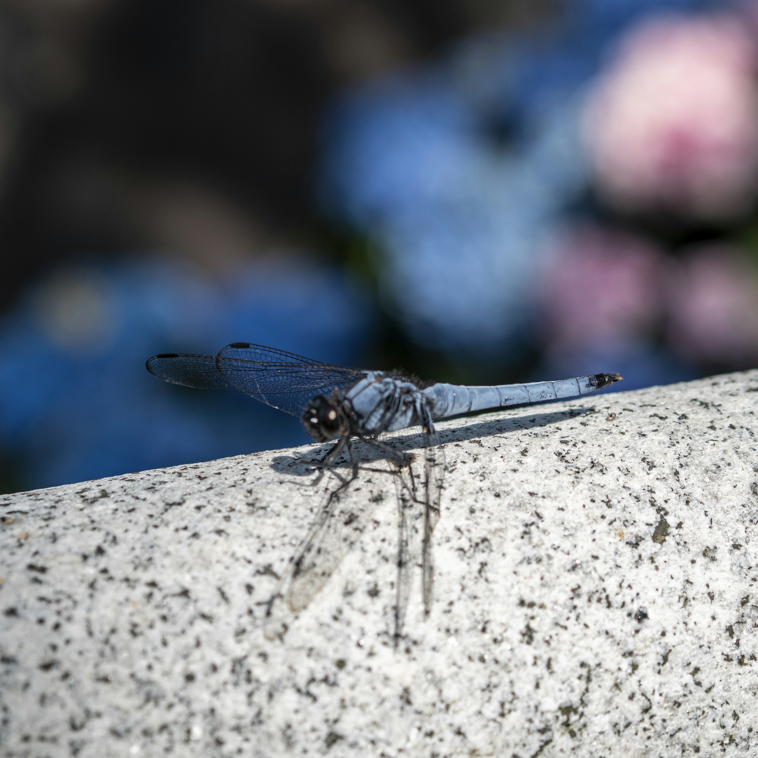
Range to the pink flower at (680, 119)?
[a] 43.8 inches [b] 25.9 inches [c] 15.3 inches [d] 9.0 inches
b

